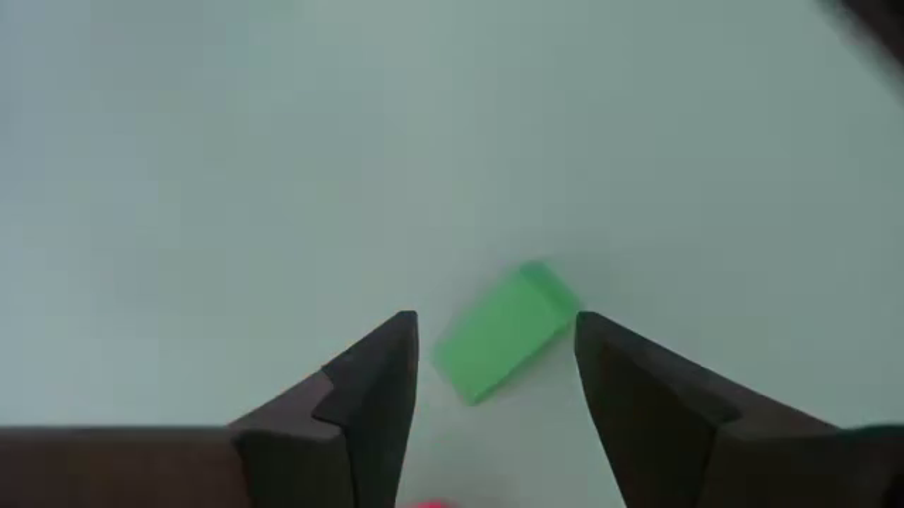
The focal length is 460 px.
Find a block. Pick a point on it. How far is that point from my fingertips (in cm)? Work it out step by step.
Where the fingertips would meet: pixel (498, 338), depth ≈ 11.0 cm
Block: pixel (504, 329), depth ≈ 18.4 cm
Forward = object depth - fingertip depth = 18.4 - 11.0 = 7.4 cm
Right of the fingertips ≈ 1.0 cm
Down from the fingertips ≈ 1.0 cm
Total distance = √(forward² + right² + down²) = √(7.4² + 1.0² + 1.0²) = 7.5 cm
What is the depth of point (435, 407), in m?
0.20
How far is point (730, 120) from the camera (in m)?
0.20
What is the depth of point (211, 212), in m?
0.25
